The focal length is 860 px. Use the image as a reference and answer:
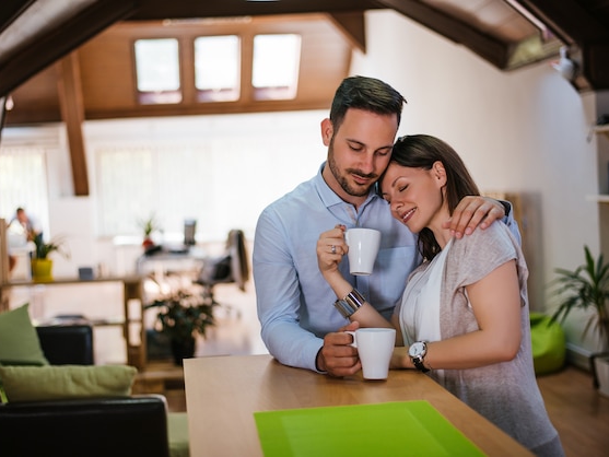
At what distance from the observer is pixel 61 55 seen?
7.03m

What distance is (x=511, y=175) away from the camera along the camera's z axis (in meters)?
7.01

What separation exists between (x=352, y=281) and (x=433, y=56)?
274 inches

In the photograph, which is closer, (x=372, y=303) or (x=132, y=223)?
(x=372, y=303)

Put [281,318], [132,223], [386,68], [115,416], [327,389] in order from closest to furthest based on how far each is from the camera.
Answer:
[327,389] → [281,318] → [115,416] → [386,68] → [132,223]

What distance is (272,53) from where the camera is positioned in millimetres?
11823

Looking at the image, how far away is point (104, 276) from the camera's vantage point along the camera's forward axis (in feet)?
21.7

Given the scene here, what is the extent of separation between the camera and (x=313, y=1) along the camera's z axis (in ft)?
25.9

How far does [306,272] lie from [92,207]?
10937 millimetres

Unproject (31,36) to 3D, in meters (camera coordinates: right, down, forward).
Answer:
(-2.12, -1.49, 6.61)

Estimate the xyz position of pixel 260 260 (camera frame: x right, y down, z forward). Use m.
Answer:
(-0.11, 0.08, 2.16)

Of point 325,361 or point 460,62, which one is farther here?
point 460,62

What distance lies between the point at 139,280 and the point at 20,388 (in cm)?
335

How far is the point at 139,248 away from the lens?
12.6m

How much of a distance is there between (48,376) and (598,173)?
3919mm

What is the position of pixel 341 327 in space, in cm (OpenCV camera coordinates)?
(9, 23, 202)

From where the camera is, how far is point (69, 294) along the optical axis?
11579 mm

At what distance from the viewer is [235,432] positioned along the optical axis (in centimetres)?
150

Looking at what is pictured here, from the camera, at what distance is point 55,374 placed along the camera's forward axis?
9.97 ft

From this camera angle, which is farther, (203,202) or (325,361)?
(203,202)

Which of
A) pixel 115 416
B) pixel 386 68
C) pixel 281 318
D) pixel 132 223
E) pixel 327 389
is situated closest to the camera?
pixel 327 389

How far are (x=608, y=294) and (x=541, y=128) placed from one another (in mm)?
1596

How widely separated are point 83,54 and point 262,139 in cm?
319
